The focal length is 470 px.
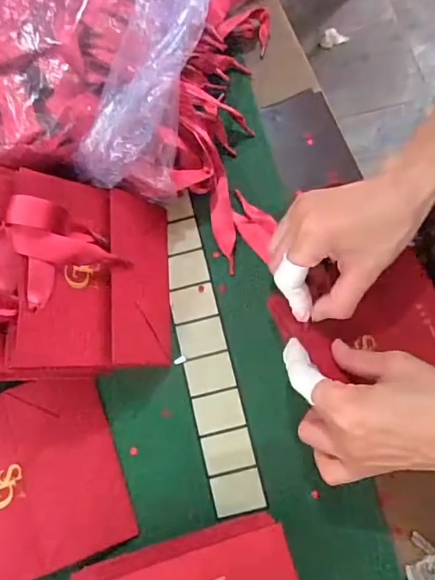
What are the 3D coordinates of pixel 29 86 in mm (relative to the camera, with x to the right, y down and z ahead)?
(-137, -149, 328)

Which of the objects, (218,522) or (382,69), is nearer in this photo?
(218,522)

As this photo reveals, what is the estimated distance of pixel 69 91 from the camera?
1.109 ft

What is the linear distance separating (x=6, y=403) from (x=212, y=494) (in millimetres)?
182

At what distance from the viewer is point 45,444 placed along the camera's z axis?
383mm

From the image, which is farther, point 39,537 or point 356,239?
point 39,537

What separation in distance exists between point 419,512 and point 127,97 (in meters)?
0.38

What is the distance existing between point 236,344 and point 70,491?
176 mm

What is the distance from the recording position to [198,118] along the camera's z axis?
0.40 meters

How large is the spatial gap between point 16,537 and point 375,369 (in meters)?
0.29

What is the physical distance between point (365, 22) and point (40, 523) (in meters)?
1.11

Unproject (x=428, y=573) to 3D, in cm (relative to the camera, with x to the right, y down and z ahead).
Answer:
(15.2, 20.5, 36.1)

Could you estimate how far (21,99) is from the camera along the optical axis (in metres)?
0.33

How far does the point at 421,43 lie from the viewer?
1.01 metres

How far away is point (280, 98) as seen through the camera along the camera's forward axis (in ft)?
1.48

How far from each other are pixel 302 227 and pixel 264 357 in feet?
0.41

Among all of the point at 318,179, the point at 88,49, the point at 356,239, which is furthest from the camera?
the point at 318,179

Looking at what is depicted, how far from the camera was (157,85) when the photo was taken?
1.097 ft

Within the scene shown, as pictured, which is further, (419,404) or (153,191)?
(153,191)

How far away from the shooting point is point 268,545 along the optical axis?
1.121 feet

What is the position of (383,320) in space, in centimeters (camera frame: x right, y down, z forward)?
(14.2, 2.5, 41.2)

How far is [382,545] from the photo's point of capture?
378 millimetres

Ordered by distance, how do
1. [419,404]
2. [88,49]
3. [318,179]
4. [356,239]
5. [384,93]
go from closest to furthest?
[419,404] → [356,239] → [88,49] → [318,179] → [384,93]
